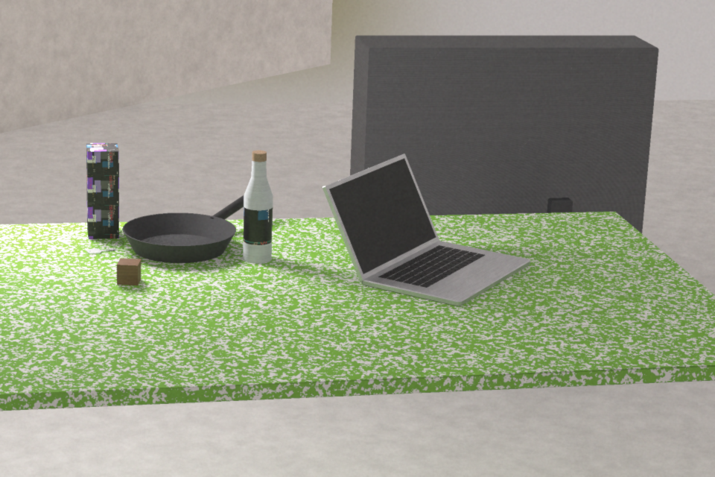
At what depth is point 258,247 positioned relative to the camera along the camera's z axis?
352.6cm

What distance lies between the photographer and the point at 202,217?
3.70 meters

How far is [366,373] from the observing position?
2975mm

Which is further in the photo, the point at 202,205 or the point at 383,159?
the point at 202,205

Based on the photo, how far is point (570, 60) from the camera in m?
4.96

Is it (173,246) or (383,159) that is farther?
(383,159)

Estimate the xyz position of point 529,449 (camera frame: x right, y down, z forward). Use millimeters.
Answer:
(453, 555, 4473)

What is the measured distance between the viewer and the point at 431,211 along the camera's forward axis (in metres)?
5.02

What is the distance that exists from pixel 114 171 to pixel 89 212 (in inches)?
4.13

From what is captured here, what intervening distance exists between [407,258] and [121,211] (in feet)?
9.93

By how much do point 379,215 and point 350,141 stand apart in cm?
407.3

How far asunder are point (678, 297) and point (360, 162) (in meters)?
1.72

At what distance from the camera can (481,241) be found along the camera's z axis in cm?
374.5

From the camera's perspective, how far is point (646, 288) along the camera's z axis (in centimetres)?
347.4

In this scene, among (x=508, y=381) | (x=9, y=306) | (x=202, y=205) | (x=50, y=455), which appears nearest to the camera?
(x=508, y=381)

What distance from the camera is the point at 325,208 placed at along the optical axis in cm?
656.0

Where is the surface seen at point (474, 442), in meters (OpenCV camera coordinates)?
(0.309, 0.539, 4.505)
